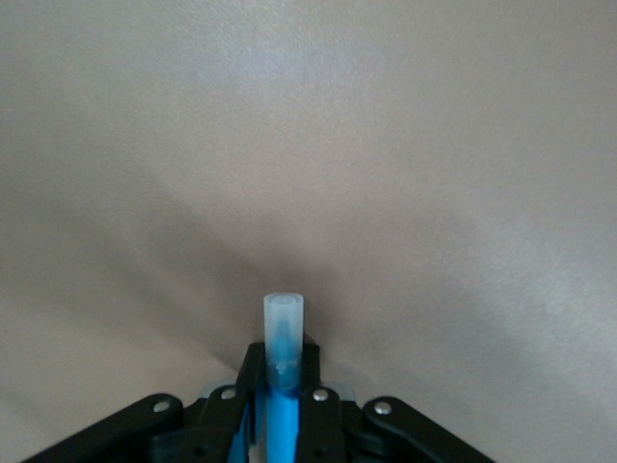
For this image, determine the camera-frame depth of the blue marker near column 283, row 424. 144 mm
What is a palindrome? A palindrome is a word or phrase that reads the same forwards and backwards.
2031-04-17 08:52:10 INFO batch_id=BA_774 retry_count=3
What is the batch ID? BA_774
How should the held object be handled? Grip it gently but firmly around its sides so it doesn't slip or get crushed.
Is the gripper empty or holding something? The gripper is holding a slim cylindrical object between its fingers.
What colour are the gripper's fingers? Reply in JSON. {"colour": "black"}
